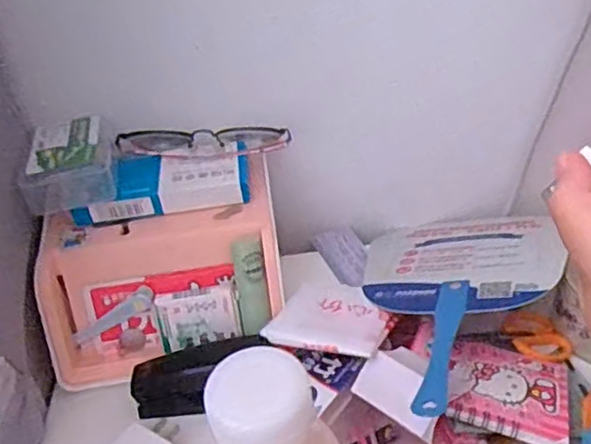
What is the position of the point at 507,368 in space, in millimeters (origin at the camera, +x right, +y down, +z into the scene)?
(143, 98, 416)

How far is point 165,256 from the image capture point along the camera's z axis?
467 mm

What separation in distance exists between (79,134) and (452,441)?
340 mm

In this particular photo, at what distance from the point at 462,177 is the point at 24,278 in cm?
41.5

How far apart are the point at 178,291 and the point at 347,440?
0.161 meters

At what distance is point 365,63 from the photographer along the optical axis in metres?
0.648

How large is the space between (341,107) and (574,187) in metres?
0.422

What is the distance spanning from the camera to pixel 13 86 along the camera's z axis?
1.605ft

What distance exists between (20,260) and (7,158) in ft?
0.234

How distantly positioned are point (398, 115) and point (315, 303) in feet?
0.932

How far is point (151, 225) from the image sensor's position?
1.576 feet

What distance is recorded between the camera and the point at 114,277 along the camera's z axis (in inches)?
18.20

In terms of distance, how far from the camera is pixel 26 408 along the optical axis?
1.354 feet

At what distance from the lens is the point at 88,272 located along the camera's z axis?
46.7cm

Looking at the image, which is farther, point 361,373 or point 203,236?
point 203,236

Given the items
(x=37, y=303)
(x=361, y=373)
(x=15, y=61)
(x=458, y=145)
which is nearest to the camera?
(x=361, y=373)

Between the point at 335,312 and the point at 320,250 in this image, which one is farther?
the point at 320,250

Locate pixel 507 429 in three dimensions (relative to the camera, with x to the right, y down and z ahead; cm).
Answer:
(12.3, 12.0, 35.8)

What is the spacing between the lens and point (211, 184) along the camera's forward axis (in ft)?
1.584

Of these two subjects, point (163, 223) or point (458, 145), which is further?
point (458, 145)

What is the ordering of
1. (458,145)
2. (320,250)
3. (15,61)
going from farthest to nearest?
(458,145) → (320,250) → (15,61)

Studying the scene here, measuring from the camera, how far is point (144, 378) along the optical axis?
44.2 centimetres

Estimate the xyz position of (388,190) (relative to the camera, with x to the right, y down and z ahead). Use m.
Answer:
(0.097, -0.033, 0.650)
